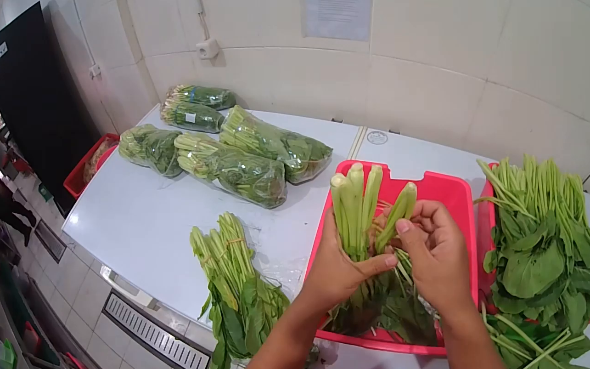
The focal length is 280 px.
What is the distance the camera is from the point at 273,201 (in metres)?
0.814

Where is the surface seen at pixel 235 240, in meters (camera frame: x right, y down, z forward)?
(-0.166, 0.148, 0.756)

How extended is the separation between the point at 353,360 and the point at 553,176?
690mm

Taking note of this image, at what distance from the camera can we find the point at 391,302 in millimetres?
539

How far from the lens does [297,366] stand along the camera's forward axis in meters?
0.351

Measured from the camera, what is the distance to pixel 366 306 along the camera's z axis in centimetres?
42.7

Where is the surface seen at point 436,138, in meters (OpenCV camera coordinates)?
(0.537, -0.189, 0.988)

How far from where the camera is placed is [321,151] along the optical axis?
83.5cm

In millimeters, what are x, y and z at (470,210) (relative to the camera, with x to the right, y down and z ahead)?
(404, 56, 566)

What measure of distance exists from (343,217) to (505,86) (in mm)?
850

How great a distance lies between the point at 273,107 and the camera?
4.124ft

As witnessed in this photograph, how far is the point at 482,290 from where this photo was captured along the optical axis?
1.703 feet

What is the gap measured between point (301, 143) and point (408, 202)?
581 millimetres

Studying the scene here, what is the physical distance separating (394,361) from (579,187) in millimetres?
710

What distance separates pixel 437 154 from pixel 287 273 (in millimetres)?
671

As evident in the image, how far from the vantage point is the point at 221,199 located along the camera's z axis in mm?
905

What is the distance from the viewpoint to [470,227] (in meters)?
0.543
